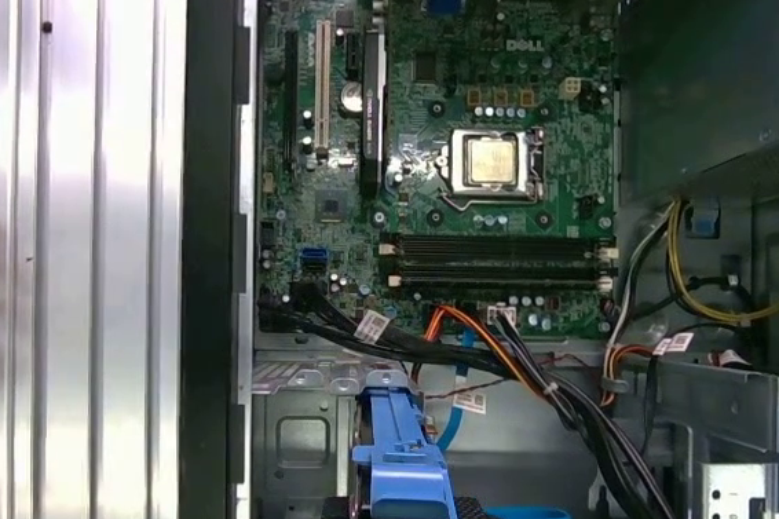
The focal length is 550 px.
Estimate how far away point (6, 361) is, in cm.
38.3
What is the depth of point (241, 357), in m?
0.219
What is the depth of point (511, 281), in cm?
36.6
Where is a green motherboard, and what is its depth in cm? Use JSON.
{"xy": [438, 157], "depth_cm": 37.3}
